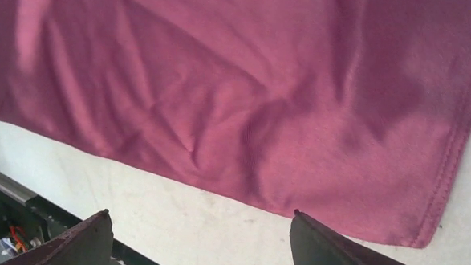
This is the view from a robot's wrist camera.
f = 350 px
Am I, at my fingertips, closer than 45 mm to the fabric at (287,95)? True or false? False
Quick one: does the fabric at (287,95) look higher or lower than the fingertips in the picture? Higher
